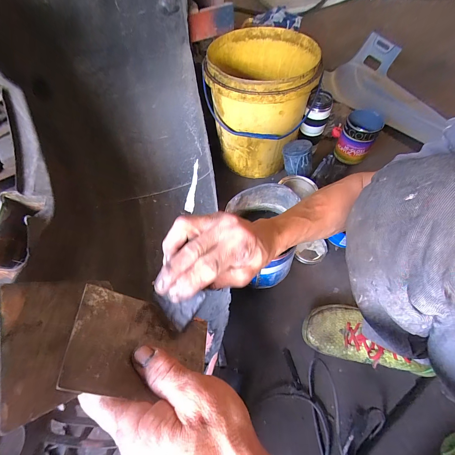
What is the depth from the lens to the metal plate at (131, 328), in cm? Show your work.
Edges: (71, 330), (203, 370)
Actual size across the view ≈ 11.5 cm
Size in the image = √((203 - 71)² + (370 - 330)²) = 138 px
Focal length ≈ 240 px
Distance from the camera = focal length × actual size / size in the image = 240 × 11.5 / 138 = 20.0 cm
